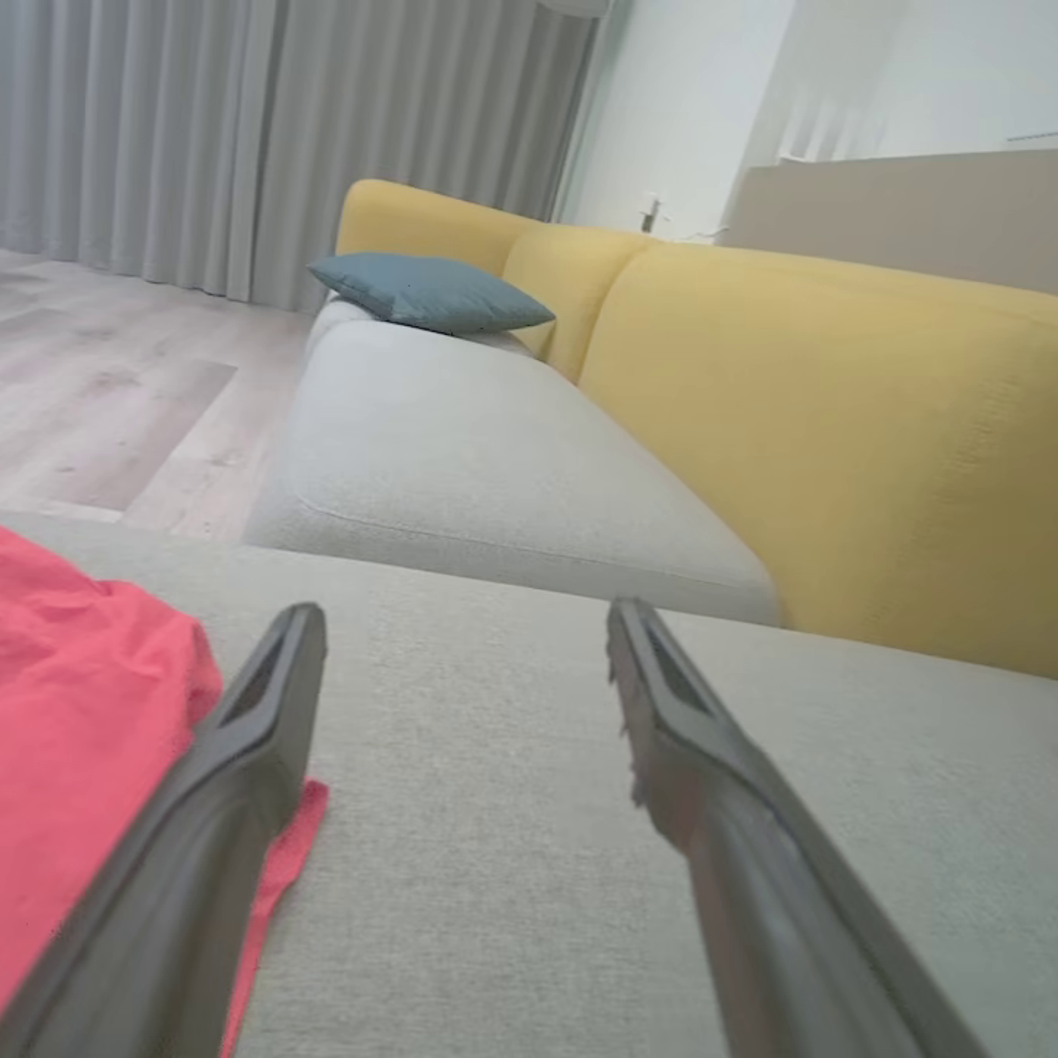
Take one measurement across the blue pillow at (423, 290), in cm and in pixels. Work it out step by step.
Actual size ≈ 63.6 cm
Opposite edges: (310, 268), (553, 317)
Apparent size = √((553 − 310)² + (317 − 268)²) = 248 px
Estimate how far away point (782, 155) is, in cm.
166.8
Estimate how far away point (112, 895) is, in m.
0.061
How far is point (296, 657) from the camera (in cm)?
9.1
